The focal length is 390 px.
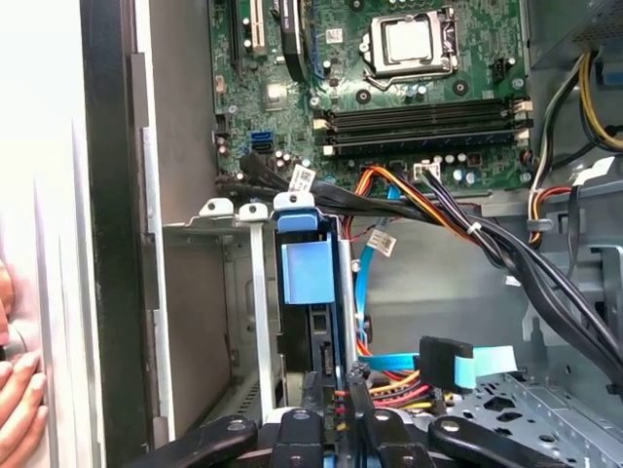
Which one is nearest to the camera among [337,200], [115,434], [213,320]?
[115,434]

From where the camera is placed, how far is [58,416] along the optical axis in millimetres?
342

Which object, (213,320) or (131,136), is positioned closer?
(131,136)

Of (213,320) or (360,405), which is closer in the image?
(360,405)

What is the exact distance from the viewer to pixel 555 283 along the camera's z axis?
0.21 m

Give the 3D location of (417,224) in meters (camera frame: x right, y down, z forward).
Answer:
(0.088, -0.012, 0.316)

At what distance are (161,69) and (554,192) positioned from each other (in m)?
0.27

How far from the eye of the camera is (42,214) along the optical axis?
0.34 m

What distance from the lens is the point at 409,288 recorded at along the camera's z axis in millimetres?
316

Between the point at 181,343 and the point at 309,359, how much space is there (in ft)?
0.29

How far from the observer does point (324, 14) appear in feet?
1.01

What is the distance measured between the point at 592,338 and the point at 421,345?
119 mm

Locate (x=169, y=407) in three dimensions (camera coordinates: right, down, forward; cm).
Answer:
(-5.8, 7.0, 15.9)

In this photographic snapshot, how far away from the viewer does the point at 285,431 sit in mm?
102

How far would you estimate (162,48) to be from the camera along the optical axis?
8.75 inches

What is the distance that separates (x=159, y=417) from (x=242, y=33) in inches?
11.03

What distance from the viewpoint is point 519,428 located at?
0.744 ft

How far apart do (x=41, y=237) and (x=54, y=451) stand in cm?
19.2

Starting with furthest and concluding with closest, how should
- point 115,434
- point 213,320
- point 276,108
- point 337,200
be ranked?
point 276,108 → point 213,320 → point 337,200 → point 115,434

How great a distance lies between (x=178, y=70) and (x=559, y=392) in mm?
342

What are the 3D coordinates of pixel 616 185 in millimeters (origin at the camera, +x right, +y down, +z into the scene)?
(160, -28, 198)

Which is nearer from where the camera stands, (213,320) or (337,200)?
(337,200)

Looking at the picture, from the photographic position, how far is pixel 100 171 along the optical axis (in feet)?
0.51
